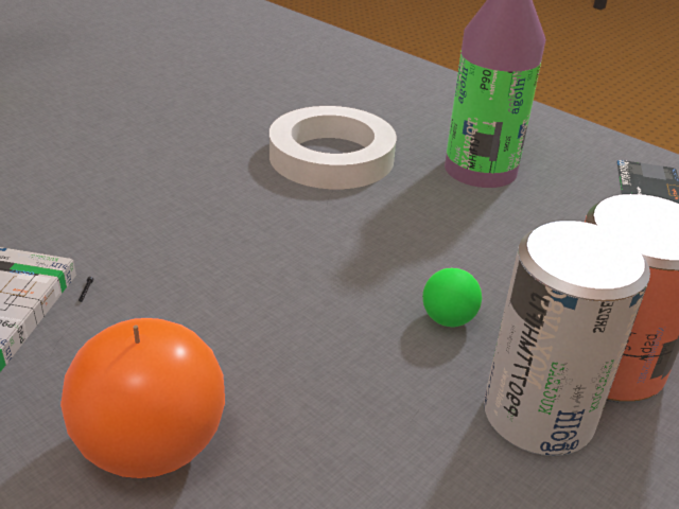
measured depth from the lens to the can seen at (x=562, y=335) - 38.8 centimetres.
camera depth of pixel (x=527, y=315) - 39.7 centimetres.
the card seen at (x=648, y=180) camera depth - 70.8 centimetres.
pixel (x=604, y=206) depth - 45.7 centimetres.
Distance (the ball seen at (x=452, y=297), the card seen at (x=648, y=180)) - 30.6 centimetres.
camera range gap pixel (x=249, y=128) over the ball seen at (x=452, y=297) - 24.9 centimetres.
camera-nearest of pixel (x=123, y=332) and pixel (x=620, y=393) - Pixel (x=123, y=332).
